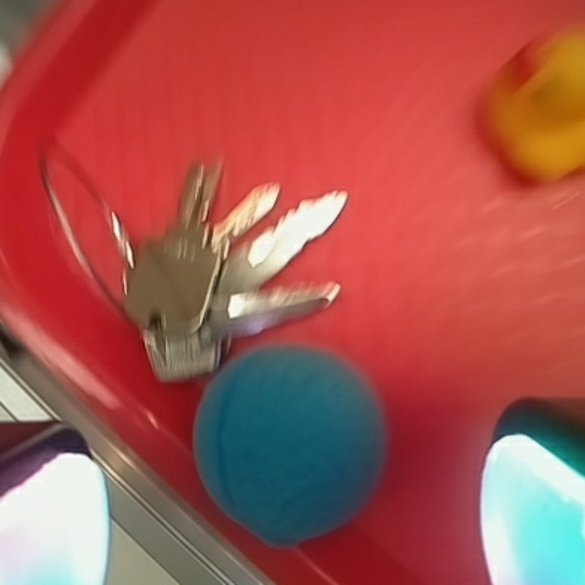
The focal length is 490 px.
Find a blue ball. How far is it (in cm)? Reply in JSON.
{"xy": [290, 443], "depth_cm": 9.4}
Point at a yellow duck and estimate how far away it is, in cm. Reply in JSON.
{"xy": [566, 102], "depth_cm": 10.3}
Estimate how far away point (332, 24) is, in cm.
13.7
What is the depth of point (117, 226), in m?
0.139
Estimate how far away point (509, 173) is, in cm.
12.3
